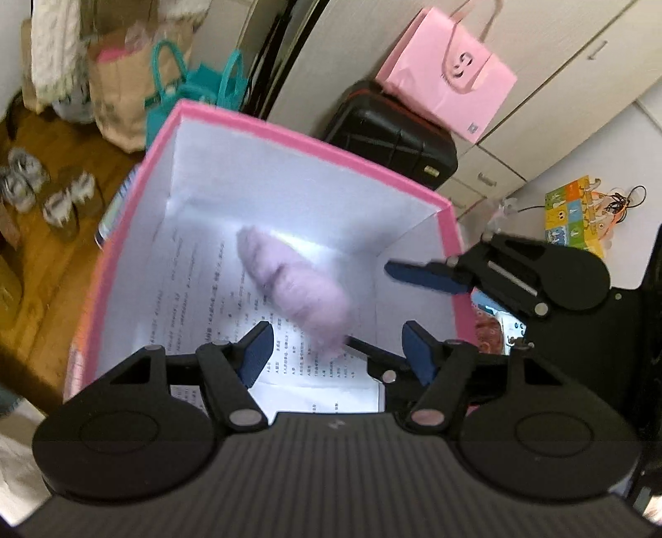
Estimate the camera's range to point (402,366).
Approximately 14.7 centimeters.

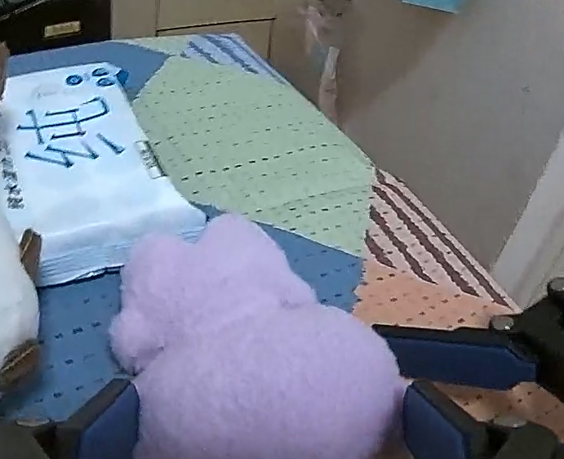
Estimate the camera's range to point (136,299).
Approximately 16.8 centimeters.

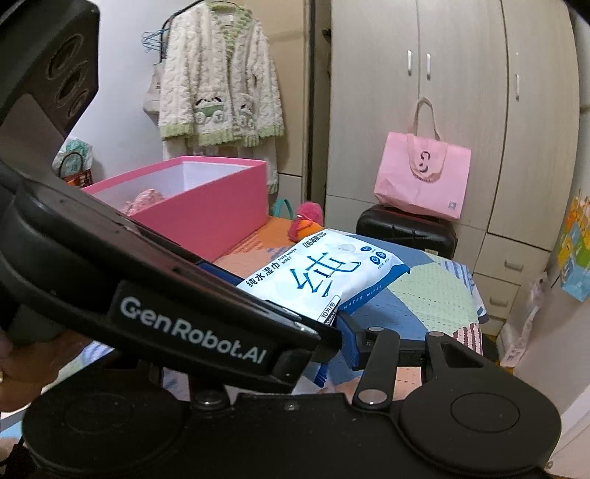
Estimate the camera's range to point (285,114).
Approximately 119.0 centimeters.

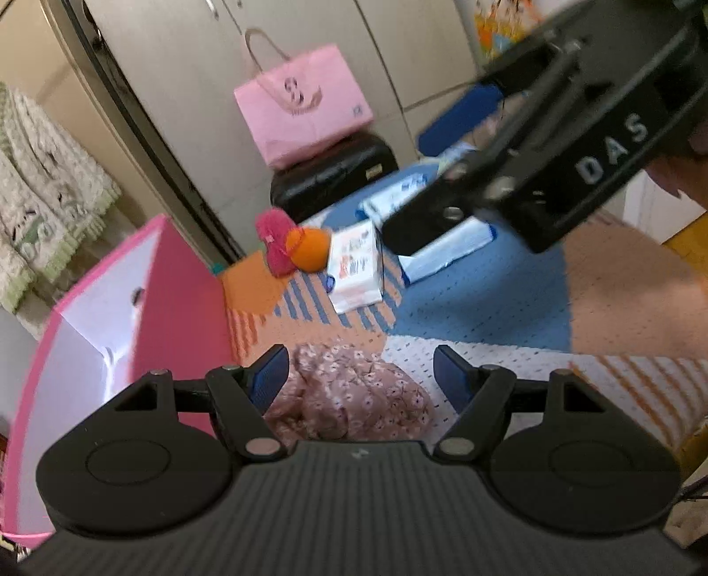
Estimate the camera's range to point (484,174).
Approximately 7.9 centimeters.

